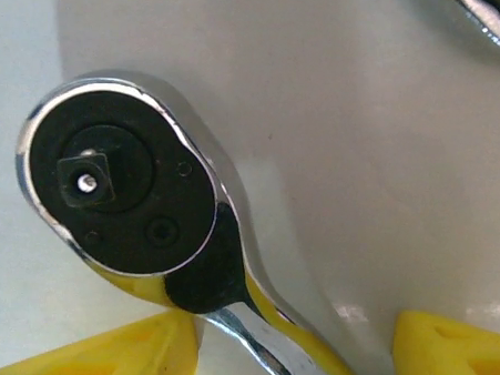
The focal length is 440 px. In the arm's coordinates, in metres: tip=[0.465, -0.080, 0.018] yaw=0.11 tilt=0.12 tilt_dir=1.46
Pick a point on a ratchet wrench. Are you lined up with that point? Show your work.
Ratchet wrench: at (121, 183)
Where the gripper would land: (295, 333)
Gap right in the picture ≈ -0.027 m
Gap up in the picture ≈ 0.040 m
Picture right, in the arm's axes = (cos(yaw), sin(yaw)) = (cos(0.11), sin(0.11)) = (0.994, 0.110)
Picture up, in the arm's axes = (-sin(yaw), cos(yaw)) = (-0.110, 0.994)
Move = gap right × picture right + gap up × picture up = -0.027 × (0.994, 0.110) + 0.040 × (-0.110, 0.994) = (-0.031, 0.037) m
Target = tip + move = (0.465, -0.080) + (-0.031, 0.037) = (0.434, -0.043) m
Distance to move = √((-0.031)² + 0.037²) = 0.048 m
Lined up (within 0.02 m)? 0.048 ≥ 0.02, so no
